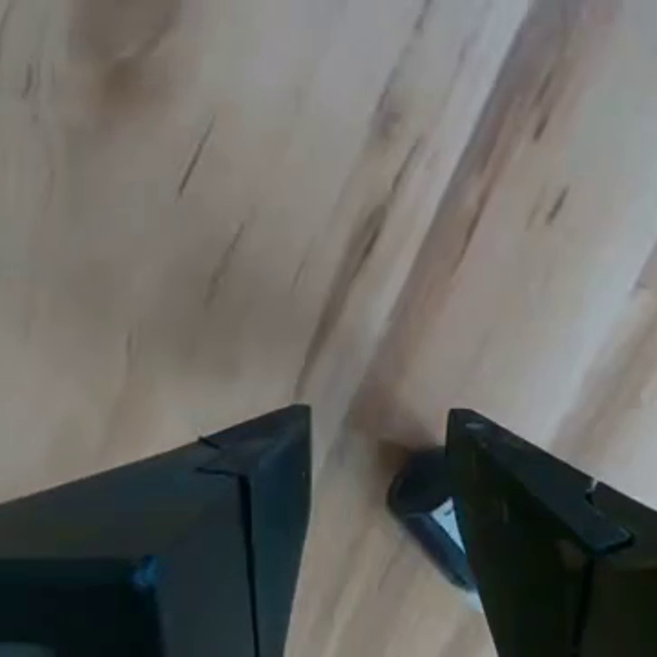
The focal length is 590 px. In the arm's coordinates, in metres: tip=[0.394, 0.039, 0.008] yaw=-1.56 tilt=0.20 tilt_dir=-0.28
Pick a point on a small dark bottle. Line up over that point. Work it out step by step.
Small dark bottle: at (426, 502)
Spot straight below the gripper: (376, 406)
Gap right in the image ~ 0.010 m
Gap up in the image ~ -0.020 m
Image right, in the arm's axes = (cos(yaw), sin(yaw)) = (cos(-1.56), sin(-1.56)) = (0.011, -1.000)
Image up, in the arm's axes = (-sin(yaw), cos(yaw)) = (1.000, 0.011)
Move = gap right * image right + gap up * image up = 0.010 * (0.011, -1.000) + (-0.020) * (1.000, 0.011) = (-0.020, -0.010) m
Target = tip + move = (0.394, 0.039) + (-0.020, -0.010) = (0.374, 0.029) m
Length of the move = sqrt((-0.020)**2 + (-0.010)**2) = 0.022 m
Lined up to begin with (within 0.02 m)? 0.022 >= 0.02, so no
